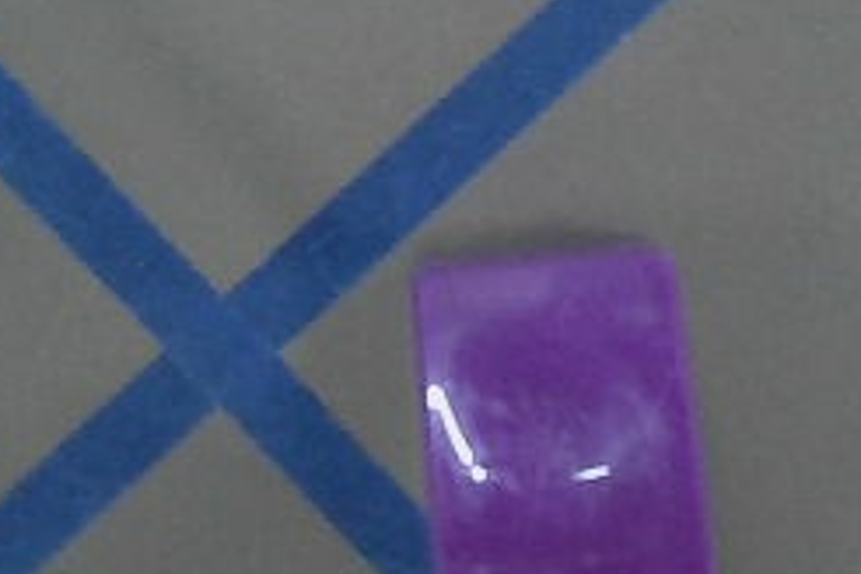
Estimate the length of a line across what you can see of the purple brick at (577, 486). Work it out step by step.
True size ≈ 3.1 cm
Edges: (433, 501), (705, 474)
Size in the image = √((705 − 433)² + (501 − 474)²) = 273 px
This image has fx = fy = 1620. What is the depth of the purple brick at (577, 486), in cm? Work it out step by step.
Distance from the camera = focal length × true size / size in the image = 1620 × 3.1 / 273 = 18.4 cm
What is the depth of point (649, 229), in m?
0.207
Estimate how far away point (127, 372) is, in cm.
20.6
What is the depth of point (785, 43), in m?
0.206
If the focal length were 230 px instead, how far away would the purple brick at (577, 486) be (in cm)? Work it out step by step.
Distance from the camera = focal length × true size / size in the image = 230 × 3.1 / 273 = 2.6 cm
